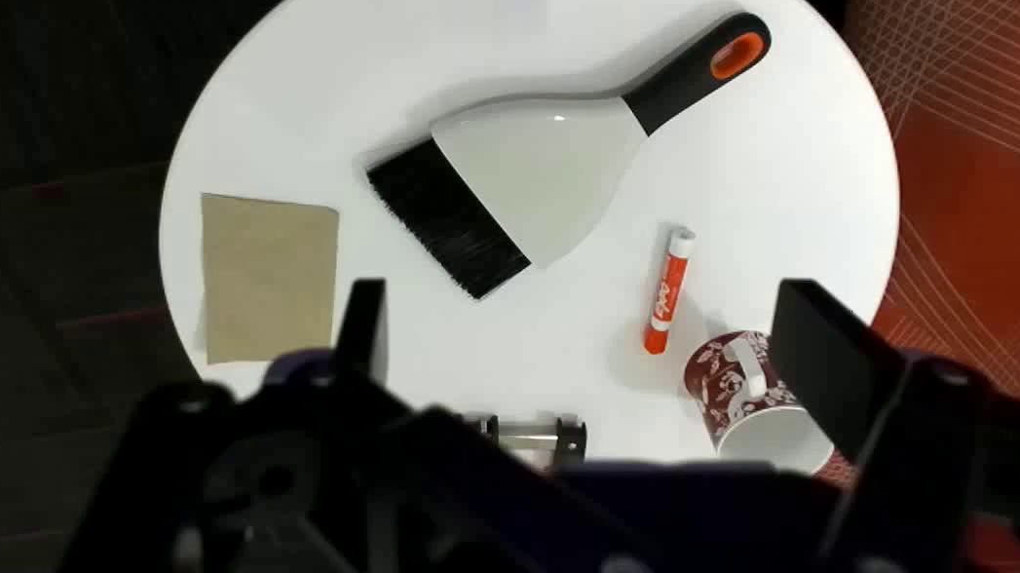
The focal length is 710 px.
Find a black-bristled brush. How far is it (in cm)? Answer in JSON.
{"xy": [500, 189], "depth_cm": 51.7}
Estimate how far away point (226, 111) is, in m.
0.52
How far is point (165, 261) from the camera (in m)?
0.58
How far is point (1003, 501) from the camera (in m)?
0.11
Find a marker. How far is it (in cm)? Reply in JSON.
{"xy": [682, 243], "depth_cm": 56.1}
